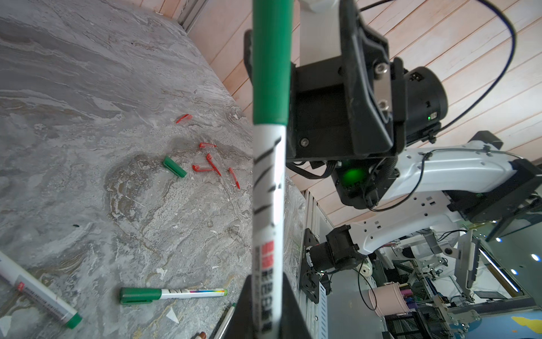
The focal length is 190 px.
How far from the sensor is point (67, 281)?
0.573ft

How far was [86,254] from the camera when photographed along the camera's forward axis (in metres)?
0.193

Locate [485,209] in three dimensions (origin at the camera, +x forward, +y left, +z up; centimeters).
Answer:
(30.3, -35.1, -5.4)

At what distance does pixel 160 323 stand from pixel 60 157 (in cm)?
20.6

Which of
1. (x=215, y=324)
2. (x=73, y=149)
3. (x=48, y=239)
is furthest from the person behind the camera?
(x=215, y=324)

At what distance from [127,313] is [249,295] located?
0.670ft

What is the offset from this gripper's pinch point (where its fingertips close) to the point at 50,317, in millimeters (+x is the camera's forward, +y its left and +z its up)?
(64, 182, -63)

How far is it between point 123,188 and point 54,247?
8.5cm

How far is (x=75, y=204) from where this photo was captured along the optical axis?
8.02 inches

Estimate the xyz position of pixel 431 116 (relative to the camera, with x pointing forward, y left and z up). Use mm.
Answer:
(185, -161, 52)

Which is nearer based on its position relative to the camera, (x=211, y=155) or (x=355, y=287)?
(x=211, y=155)

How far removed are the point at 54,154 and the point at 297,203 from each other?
0.560m

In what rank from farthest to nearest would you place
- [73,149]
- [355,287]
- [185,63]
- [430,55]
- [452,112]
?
1. [355,287]
2. [452,112]
3. [430,55]
4. [185,63]
5. [73,149]

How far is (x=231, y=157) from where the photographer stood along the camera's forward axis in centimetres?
46.7

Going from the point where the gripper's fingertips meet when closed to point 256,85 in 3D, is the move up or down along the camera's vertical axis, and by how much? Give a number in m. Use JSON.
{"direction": "up", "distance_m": 0.074}

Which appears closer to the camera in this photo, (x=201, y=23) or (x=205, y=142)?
(x=205, y=142)

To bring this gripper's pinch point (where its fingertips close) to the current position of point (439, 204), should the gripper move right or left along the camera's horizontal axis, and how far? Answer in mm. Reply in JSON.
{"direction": "right", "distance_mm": 328}

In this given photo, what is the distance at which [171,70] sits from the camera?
1.439 ft

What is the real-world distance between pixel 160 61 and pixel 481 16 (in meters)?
0.792

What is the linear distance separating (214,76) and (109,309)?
578mm

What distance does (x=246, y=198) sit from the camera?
1.435 feet

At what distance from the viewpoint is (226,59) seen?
64.1cm

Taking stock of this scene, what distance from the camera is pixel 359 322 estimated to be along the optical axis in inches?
23.07

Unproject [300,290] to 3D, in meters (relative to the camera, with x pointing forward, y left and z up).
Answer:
(0.437, -0.079, -0.253)

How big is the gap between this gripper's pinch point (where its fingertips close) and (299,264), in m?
0.427

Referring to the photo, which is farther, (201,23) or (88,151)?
(201,23)

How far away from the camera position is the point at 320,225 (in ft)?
2.305
